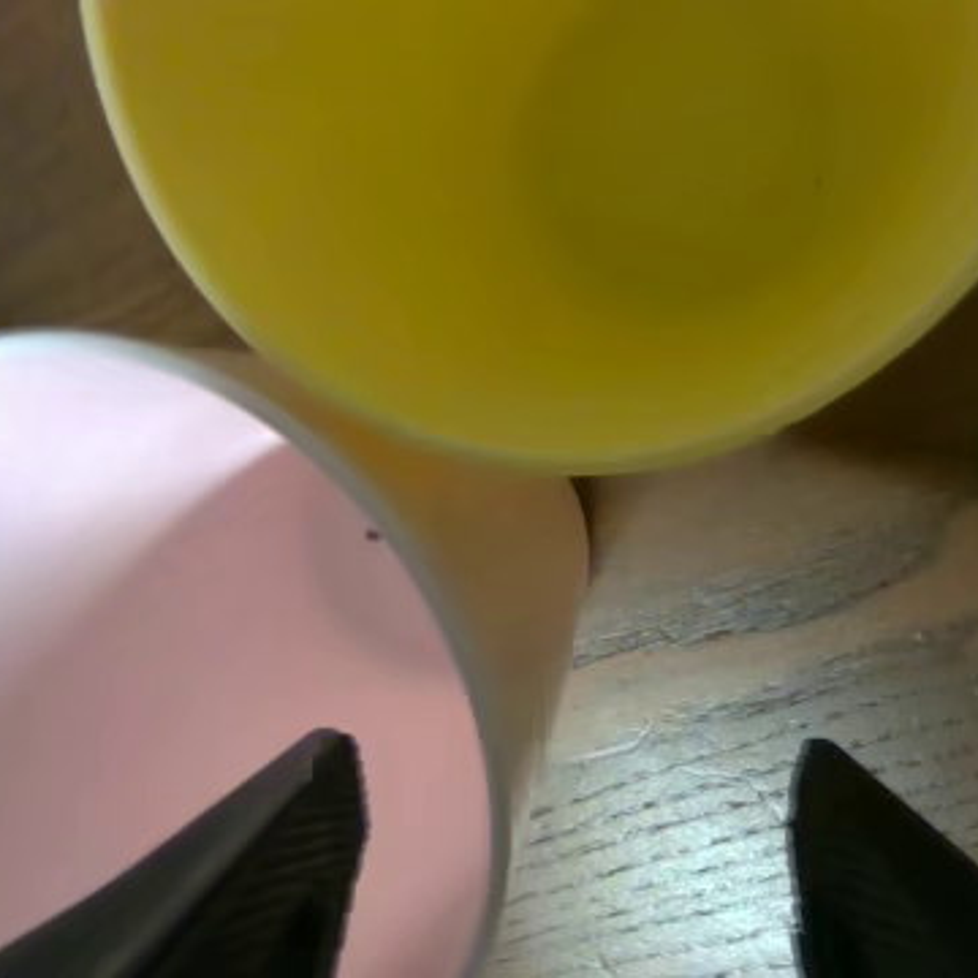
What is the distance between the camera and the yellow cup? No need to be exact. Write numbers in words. Fourteen centimetres.
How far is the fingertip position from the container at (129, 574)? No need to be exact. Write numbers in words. Seven centimetres.
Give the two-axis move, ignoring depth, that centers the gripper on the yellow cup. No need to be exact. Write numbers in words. Right: zero centimetres, then up: five centimetres.
